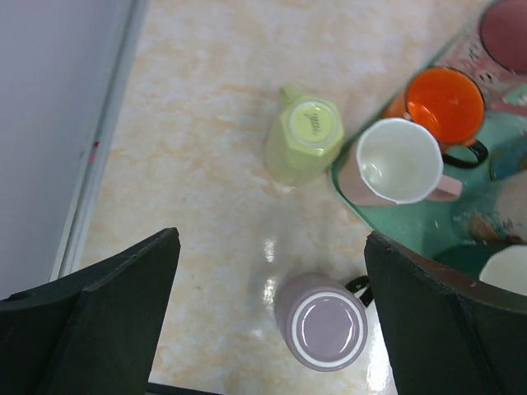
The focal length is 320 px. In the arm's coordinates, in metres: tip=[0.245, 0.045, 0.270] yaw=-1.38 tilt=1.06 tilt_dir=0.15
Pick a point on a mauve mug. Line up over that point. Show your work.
Mauve mug: pixel (319, 313)
Where the gripper would land: (259, 252)
Error right in the picture ≈ 0.056 m
Error up in the picture ≈ -0.060 m
Picture right, in the arm's axes = (cos(yaw), sin(yaw)) = (cos(-1.38), sin(-1.38)) = (0.190, -0.982)
Picture up, in the arm's axes = (-sin(yaw), cos(yaw)) = (0.982, 0.190)
Move = error right * picture right + error up * picture up = 0.056 * (0.190, -0.982) + (-0.060) * (0.982, 0.190) = (-0.048, -0.066) m
Target = tip + move = (0.245, 0.045) + (-0.048, -0.066) = (0.197, -0.021) m
Distance to move = sqrt((-0.048)^2 + (-0.066)^2) = 0.082 m
Lined up to begin with (within 0.02 m)? 0.082 >= 0.02, so no
